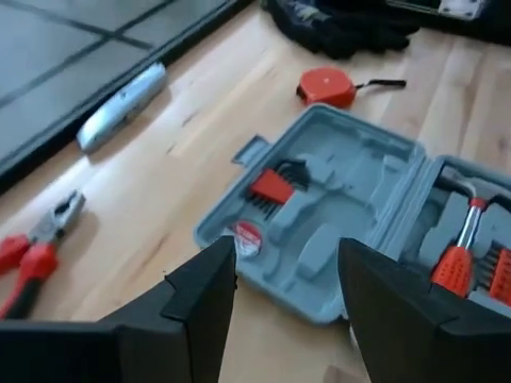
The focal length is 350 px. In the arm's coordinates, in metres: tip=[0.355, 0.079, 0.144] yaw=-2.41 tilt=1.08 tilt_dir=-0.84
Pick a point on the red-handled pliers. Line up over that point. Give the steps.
Red-handled pliers: at (25, 251)
Spot straight below the gripper: (272, 378)
Offset right in the image ~ -0.193 m
Offset up in the image ~ 0.087 m
Image right, in the arm's axes = (cos(yaw), sin(yaw)) = (cos(-2.41), sin(-2.41)) = (-0.744, -0.668)
Image up, in the arm's axes = (-sin(yaw), cos(yaw)) = (0.668, -0.744)
Move = offset right * image right + offset up * image up = -0.193 * (-0.744, -0.668) + 0.087 * (0.668, -0.744) = (0.202, 0.064) m
Target = tip + move = (0.355, 0.079) + (0.202, 0.064) = (0.557, 0.143) m
Length of the move = sqrt(0.202**2 + 0.064**2) = 0.212 m
Lined up before moving (within 0.02 m)? 0.212 >= 0.02, so no
